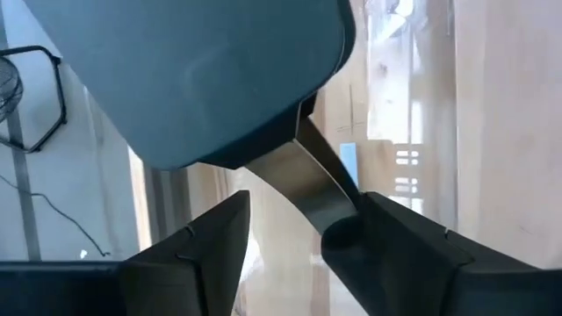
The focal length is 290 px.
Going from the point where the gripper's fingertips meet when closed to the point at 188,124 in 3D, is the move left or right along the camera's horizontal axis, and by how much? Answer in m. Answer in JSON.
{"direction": "left", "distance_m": 0.034}

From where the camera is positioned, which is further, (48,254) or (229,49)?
(48,254)

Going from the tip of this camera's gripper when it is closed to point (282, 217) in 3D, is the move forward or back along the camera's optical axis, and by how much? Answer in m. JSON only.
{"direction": "forward", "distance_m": 0.080}

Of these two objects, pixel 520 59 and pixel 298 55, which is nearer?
pixel 298 55

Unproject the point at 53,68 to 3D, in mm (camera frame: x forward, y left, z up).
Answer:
(1186, 969, 390)

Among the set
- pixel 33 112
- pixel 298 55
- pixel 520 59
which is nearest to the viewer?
pixel 298 55

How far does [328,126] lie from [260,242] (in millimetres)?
91

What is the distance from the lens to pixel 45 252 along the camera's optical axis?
4.495 ft

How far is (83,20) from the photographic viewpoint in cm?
7.3

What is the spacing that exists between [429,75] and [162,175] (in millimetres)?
175

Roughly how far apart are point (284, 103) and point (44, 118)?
5.216 ft

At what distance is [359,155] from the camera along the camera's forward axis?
0.174 metres

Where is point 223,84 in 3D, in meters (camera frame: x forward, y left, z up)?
(0.068, 0.014, 0.018)

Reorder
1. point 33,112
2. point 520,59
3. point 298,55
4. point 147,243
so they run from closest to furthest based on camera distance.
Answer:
point 298,55, point 520,59, point 147,243, point 33,112

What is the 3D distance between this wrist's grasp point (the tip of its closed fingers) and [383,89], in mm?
97

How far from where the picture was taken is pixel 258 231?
7.63 inches

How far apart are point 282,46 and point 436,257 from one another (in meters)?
0.059

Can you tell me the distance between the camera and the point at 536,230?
0.161 metres

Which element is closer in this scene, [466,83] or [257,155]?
[257,155]

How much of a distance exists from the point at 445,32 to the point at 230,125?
0.487ft

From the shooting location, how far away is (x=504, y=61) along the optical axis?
0.502ft

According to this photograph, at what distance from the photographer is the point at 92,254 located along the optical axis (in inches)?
51.40

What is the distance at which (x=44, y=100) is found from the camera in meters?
1.229

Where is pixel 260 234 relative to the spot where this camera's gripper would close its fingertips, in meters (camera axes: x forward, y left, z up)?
(0.084, 0.026, -0.032)

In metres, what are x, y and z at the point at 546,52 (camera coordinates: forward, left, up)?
(0.149, -0.139, 0.057)

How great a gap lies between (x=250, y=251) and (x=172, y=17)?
16.2cm

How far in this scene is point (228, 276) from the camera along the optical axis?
80mm
